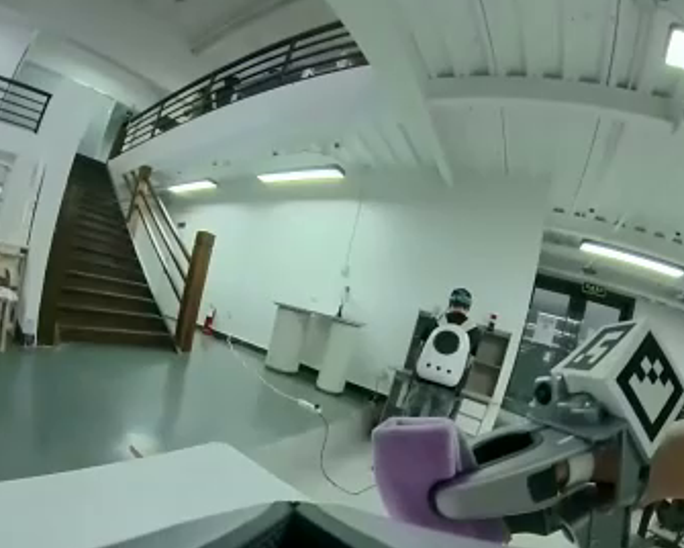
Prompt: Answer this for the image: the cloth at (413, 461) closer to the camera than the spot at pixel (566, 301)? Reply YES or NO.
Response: YES.

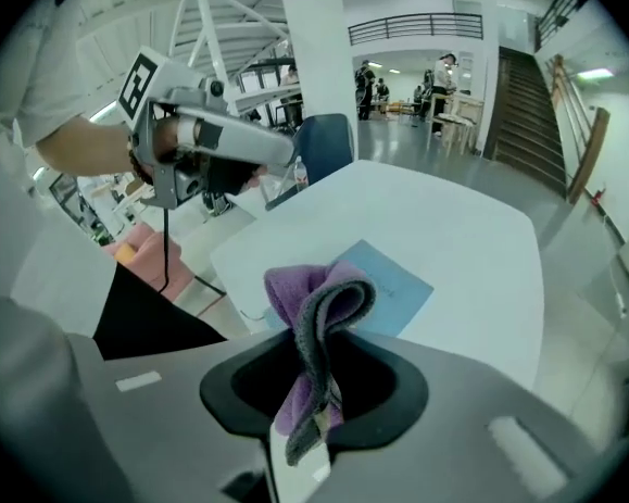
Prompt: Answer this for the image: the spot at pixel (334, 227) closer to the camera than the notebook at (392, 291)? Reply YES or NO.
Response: NO.

